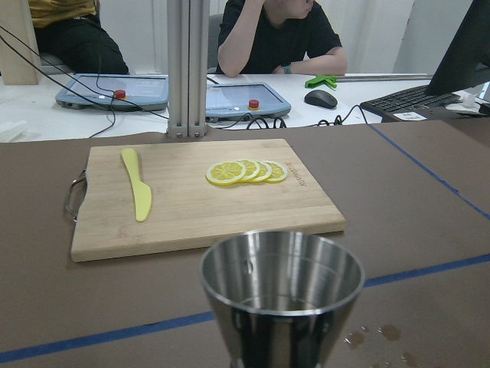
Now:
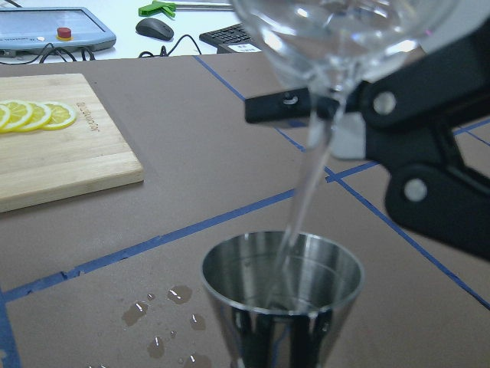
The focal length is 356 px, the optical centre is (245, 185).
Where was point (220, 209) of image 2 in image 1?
[414, 264]
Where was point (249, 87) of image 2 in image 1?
[424, 153]
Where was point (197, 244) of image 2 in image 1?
[399, 292]
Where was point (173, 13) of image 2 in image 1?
[335, 84]
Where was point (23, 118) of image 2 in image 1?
[254, 172]
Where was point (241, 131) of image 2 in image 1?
[421, 193]
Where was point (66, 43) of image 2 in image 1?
[254, 112]
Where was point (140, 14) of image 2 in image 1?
[306, 87]
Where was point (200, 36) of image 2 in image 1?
[361, 104]
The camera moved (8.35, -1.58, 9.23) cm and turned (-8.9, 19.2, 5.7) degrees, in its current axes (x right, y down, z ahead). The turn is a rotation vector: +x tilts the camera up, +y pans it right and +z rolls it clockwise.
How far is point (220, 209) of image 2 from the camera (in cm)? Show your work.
In image 1: (414, 264)
Lens distortion: small
Corrected for the turn = (414, 264) rotated by (8.9, -19.2, -5.7) degrees = (285, 193)
Disparity in x = 285 − 220 = 65 px
Pixels from centre = 285 − 245 = 40 px
Depth = (focal length × move right − pixels from centre × move ahead) ÷ disparity = (356 × 8.35 − 40 × 9.23) ÷ 65 = (2972.6 − 369.2) ÷ 65 = 2603.4 ÷ 65 = 40.1 cm
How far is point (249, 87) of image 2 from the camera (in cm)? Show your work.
In image 1: (424, 153)
Lens distortion: small
Corrected for the turn = (424, 153) rotated by (8.9, -19.2, -5.7) degrees = (288, 91)
Disparity in x = 288 − 249 = 39 px
Pixels from centre = 288 − 245 = 43 px
Depth = (focal length × move right − pixels from centre × move ahead) ÷ disparity = (356 × 8.35 − 43 × 9.23) ÷ 39 = (2972.6 − 396.89) ÷ 39 = 2575.71 ÷ 39 = 66.0 cm
